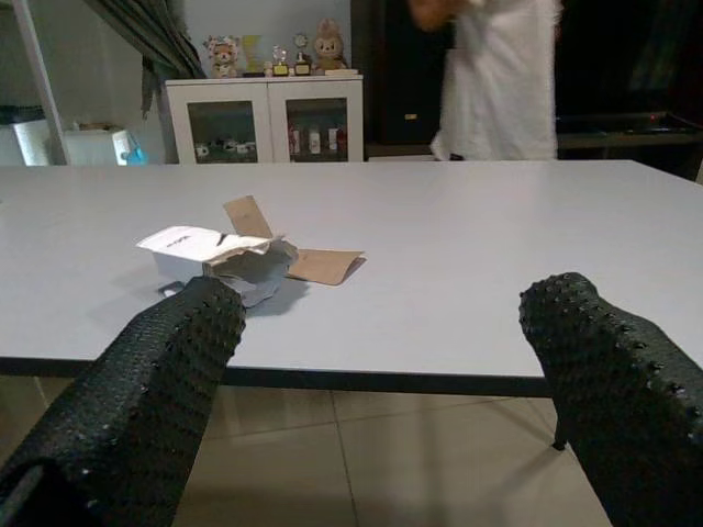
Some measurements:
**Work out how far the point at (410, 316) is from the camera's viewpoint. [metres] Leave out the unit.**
0.328

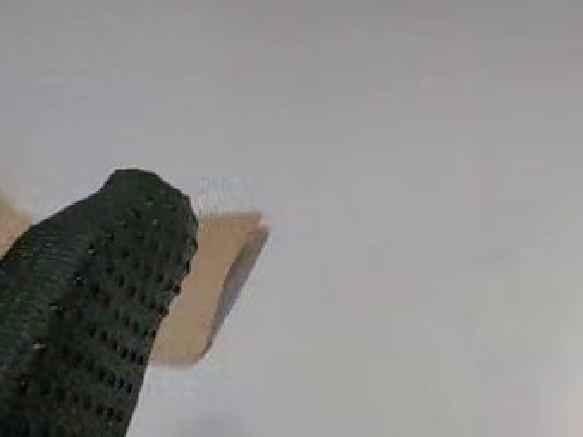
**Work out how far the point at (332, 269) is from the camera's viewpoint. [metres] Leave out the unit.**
0.223

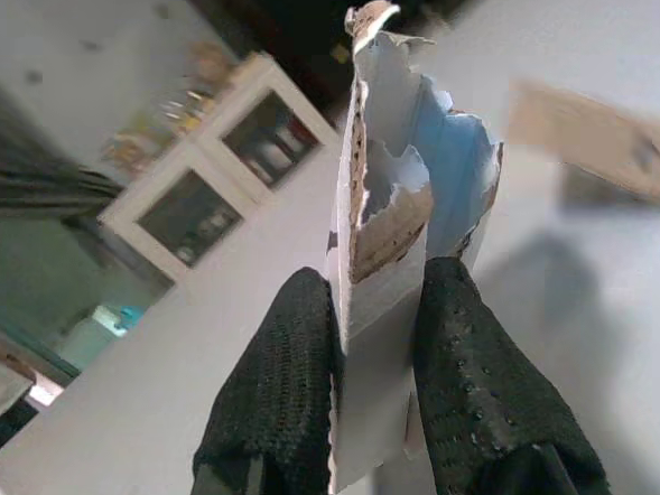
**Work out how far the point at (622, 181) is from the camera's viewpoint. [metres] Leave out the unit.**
0.160

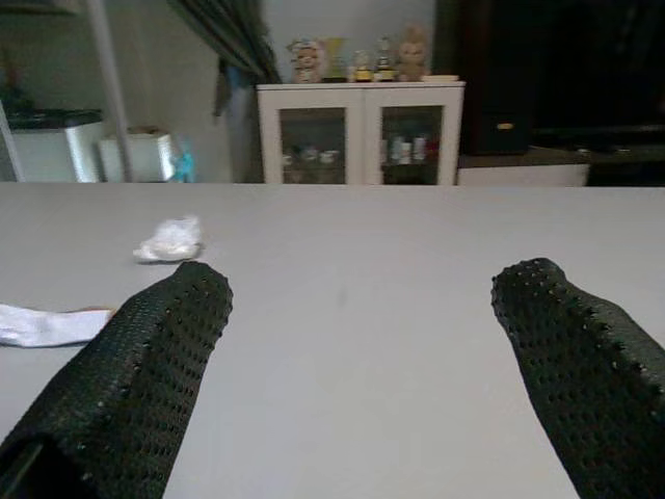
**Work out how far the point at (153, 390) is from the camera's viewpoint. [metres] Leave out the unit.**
0.066

